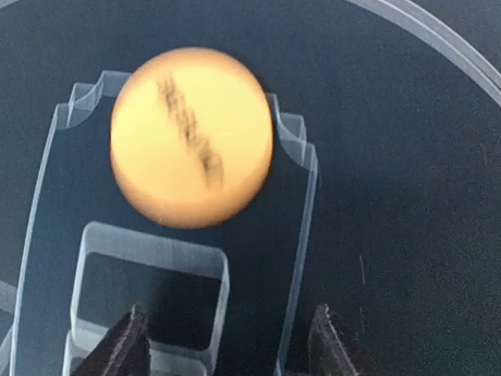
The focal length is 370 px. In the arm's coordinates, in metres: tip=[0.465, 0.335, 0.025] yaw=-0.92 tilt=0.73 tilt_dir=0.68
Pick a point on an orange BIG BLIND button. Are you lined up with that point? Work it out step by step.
Orange BIG BLIND button: pixel (191, 129)
Going straight down, the gripper lands at: (230, 325)
Gap right in the image: about -0.011 m
Gap up in the image: about 0.058 m
Image right, in the arm's axes = (cos(yaw), sin(yaw)) = (cos(-0.92), sin(-0.92)) = (0.606, -0.796)
Image up, in the arm's axes = (-sin(yaw), cos(yaw)) = (0.796, 0.606)
Move = gap right * image right + gap up * image up = -0.011 * (0.606, -0.796) + 0.058 * (0.796, 0.606) = (0.040, 0.044) m
Goal = tip + move = (0.465, 0.335) + (0.040, 0.044) = (0.505, 0.379) m
Length of the move = sqrt(0.040^2 + 0.044^2) = 0.059 m
Lined up (within 0.02 m)? 0.059 >= 0.02, so no
